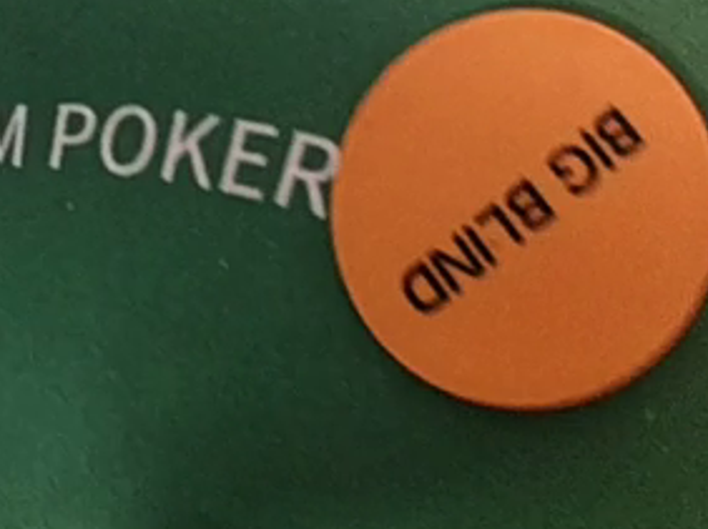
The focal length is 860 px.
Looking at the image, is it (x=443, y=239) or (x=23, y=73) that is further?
(x=23, y=73)

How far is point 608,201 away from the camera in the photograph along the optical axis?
0.325 feet

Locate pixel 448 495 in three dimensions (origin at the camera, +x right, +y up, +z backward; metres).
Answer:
(0.012, -0.029, -0.105)

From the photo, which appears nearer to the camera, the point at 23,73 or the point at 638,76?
the point at 638,76

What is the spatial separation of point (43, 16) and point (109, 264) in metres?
0.044

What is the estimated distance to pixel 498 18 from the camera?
0.105m

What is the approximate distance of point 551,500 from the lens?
10.2cm

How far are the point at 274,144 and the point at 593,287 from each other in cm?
4.6

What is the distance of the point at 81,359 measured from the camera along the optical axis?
121mm

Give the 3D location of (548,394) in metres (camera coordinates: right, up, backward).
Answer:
(0.023, -0.015, -0.100)

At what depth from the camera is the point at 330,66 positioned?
0.114 metres

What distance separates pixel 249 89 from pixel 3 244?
4.7 centimetres

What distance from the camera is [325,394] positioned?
0.110 metres

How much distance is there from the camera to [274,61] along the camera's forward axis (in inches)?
4.58

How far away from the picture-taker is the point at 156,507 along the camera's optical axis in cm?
11.5

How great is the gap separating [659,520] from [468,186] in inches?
1.85

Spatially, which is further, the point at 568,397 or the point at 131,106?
the point at 131,106

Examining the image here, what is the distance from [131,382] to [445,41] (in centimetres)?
6.3

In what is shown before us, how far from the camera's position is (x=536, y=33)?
10.4 cm

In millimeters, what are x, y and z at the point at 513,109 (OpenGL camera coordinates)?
(20, 19, -103)

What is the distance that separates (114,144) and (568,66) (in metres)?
0.065
